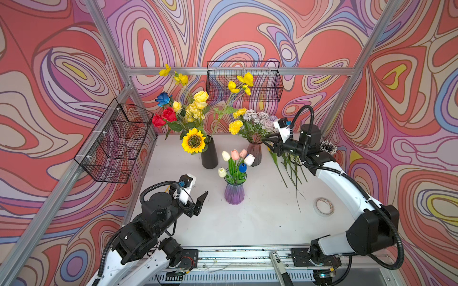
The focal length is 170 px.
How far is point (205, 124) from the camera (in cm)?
121.0
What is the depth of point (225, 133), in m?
1.264
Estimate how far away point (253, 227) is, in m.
0.835
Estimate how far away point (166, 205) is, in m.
0.451
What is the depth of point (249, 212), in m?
0.885
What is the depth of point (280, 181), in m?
0.990
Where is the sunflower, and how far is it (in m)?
(193, 142), 0.667 m
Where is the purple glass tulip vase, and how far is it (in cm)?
(234, 195), 96.5 cm
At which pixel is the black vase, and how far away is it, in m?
(208, 161), 1.032 m
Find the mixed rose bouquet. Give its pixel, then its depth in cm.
(174, 117), 69.4 cm
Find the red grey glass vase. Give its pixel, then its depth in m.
(254, 148), 0.970 m
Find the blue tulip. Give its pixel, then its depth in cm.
(243, 167), 67.2 cm
